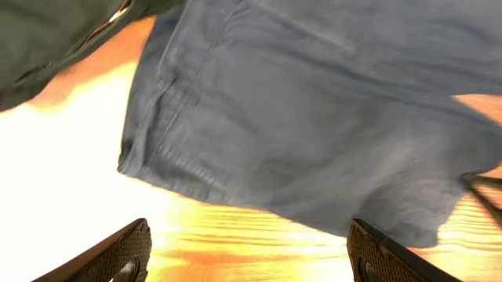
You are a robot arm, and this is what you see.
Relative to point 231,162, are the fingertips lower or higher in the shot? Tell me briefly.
In the shot, the fingertips appear lower than point 231,162.
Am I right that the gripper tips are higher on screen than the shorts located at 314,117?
No.
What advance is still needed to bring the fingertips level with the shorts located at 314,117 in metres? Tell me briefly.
0.217 m more.
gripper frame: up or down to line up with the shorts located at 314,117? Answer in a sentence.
It's down.
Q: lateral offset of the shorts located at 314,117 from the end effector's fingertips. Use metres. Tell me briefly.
Estimate: 0.076 m right.
